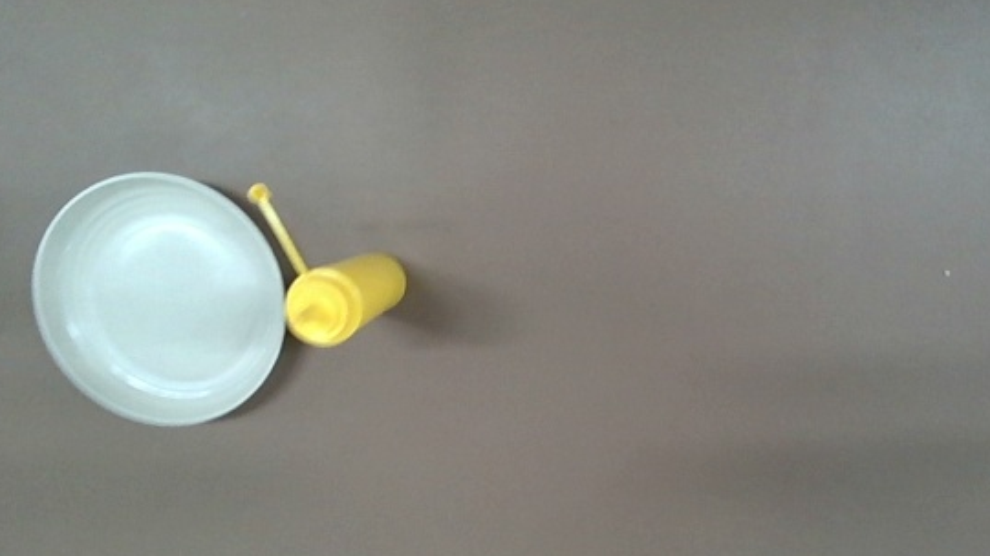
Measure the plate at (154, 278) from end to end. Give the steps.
Real size ≈ 19.9 cm
Edge pixels: (66, 205), (253, 391)
Apparent size = √((253 − 66)² + (391 − 205)²) = 264 px
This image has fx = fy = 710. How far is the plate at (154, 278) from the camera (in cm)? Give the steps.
Distance from the camera = focal length × real size ÷ apparent size = 710 × 19.9 ÷ 264 = 53.5 cm
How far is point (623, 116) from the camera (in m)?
0.545
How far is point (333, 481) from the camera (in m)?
0.608
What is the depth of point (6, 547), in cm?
62.3
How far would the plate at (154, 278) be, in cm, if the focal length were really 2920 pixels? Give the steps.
Distance from the camera = focal length × real size ÷ apparent size = 2920 × 19.9 ÷ 264 = 220.1 cm
